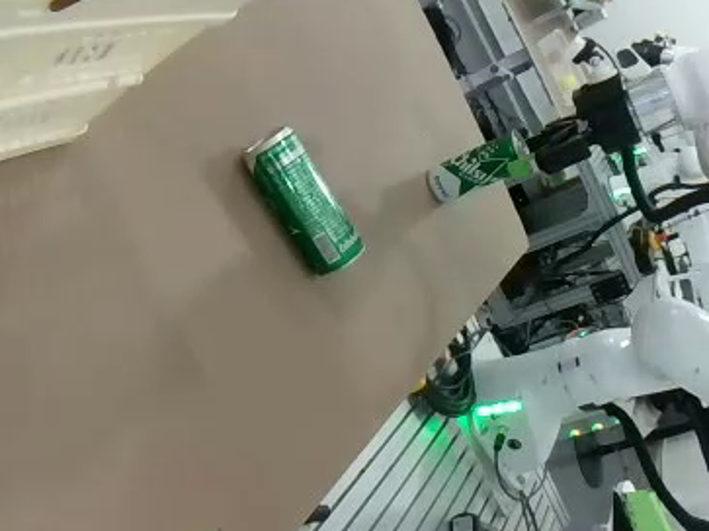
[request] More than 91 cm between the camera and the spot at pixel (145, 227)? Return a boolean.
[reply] False
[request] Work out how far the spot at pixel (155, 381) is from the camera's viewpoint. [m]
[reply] Approximately 0.51 m.
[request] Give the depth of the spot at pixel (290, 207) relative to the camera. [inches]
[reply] Approximately 26 in.
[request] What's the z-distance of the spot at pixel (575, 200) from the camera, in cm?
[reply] Approximately 265 cm.
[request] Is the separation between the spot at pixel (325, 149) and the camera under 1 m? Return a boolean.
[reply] True
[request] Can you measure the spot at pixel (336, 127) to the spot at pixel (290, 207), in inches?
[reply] Approximately 10 in.
